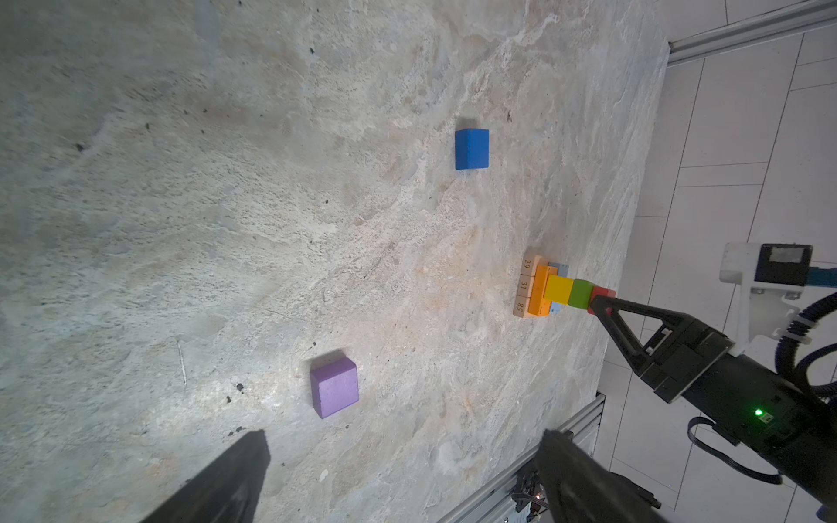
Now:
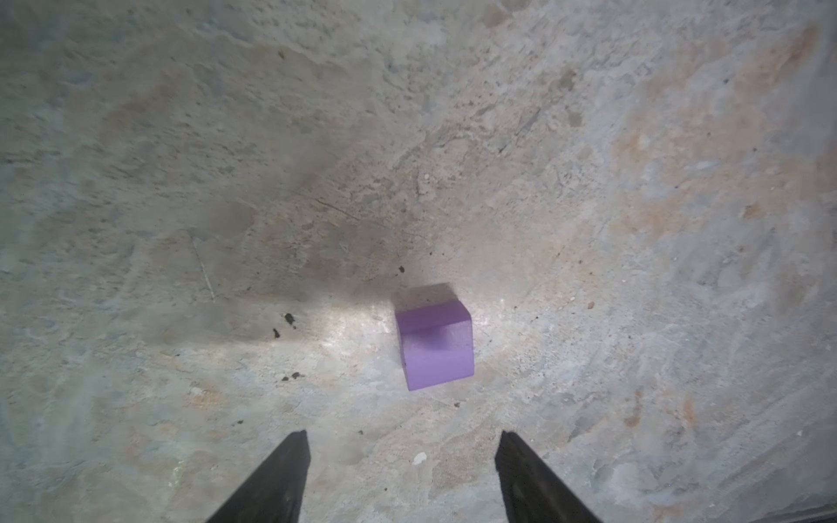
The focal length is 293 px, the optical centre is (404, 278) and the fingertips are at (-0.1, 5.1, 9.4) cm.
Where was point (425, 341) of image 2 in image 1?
[332, 385]
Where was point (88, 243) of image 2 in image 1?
[90, 355]
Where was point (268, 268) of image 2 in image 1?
[229, 355]
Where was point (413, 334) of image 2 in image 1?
[324, 382]
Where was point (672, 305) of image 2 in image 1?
[450, 343]
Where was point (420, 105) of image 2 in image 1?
[325, 258]
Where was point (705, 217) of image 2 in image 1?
[455, 300]
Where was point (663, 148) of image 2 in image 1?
[433, 271]
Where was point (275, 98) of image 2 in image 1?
[248, 258]
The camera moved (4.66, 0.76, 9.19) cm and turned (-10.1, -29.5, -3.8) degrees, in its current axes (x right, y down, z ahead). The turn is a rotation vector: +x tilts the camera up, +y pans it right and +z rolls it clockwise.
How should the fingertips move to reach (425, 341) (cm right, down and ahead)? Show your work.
In image 1: (332, 385)
Lens distortion: small
Corrected for the turn = (332, 385) rotated by (10.1, 29.5, 3.8) degrees = (481, 329)
Parallax in x = 481 - 425 = 56 px
Pixels from centre = 481 - 404 = 77 px
Depth = (focal length * move right - pixels from centre * move ahead) / parallax = (293 * 4.66 - 77 * 9.19) / 56 = (1365.38 - 707.63) / 56 = 657.75 / 56 = 11.7 cm
Right of the camera = (x - centre x) * depth / focal length = (425 - 404) * 11.7 / 293 = 0.8 cm
Down from the camera = (y - centre y) * depth / focal length = (341 - 278) * 11.7 / 293 = 2.5 cm
Offset = (right, down, depth) - fingertips = (0.8, 2.5, 11.7) - (-0.1, 5.1, 9.4) = (0.9, -2.6, 2.3) cm
Between the fingers? no
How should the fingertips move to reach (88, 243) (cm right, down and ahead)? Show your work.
In image 1: (90, 355)
Lens distortion: small
Corrected for the turn = (90, 355) rotated by (10.1, 29.5, 3.8) degrees = (313, 276)
Parallax in x = 313 - 88 = 225 px
Pixels from centre = 313 - 404 = -91 px
Depth = (focal length * move right - pixels from centre * move ahead) / parallax = (293 * 4.66 - (-91) * 9.19) / 225 = (1365.38 - (-836.29)) / 225 = 2201.67 / 225 = 9.8 cm
Right of the camera = (x - centre x) * depth / focal length = (88 - 404) * 9.8 / 293 = -10.6 cm
Down from the camera = (y - centre y) * depth / focal length = (243 - 278) * 9.8 / 293 = -1.2 cm
Offset = (right, down, depth) - fingertips = (-10.6, -1.2, 9.8) - (-0.1, 5.1, 9.4) = (-10.5, -6.3, 0.4) cm
Between the fingers? no
